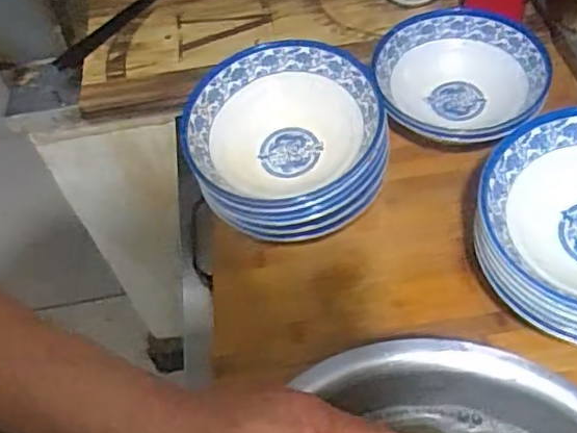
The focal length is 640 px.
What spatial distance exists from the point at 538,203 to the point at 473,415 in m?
0.20

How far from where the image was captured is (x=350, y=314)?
2.088ft

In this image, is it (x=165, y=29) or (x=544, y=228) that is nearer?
(x=544, y=228)

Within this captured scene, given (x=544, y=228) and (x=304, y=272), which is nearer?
(x=544, y=228)

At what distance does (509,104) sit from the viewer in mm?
720

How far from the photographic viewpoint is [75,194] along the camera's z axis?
3.272 ft

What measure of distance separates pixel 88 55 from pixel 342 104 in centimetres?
40.4

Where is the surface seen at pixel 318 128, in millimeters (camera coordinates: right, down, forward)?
(32, -93, 659)

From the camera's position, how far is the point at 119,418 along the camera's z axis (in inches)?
15.79

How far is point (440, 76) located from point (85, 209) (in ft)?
1.98

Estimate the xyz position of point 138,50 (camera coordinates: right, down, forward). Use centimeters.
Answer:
(-20.7, -23.1, 86.4)

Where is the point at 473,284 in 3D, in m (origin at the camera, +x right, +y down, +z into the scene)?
(0.184, 0.065, 0.644)

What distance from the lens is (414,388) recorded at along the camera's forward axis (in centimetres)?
54.3

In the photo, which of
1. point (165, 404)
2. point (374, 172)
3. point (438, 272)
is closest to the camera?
point (165, 404)

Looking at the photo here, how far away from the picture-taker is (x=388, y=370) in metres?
0.52

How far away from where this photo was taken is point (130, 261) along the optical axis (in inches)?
47.34

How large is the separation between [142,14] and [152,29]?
33mm

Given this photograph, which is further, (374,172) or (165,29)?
(165,29)

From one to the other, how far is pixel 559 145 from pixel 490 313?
17.3cm

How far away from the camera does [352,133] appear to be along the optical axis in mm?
632

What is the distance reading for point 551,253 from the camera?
578 millimetres

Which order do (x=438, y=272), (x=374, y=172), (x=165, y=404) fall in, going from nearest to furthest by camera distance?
1. (x=165, y=404)
2. (x=374, y=172)
3. (x=438, y=272)

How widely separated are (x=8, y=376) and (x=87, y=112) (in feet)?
1.65
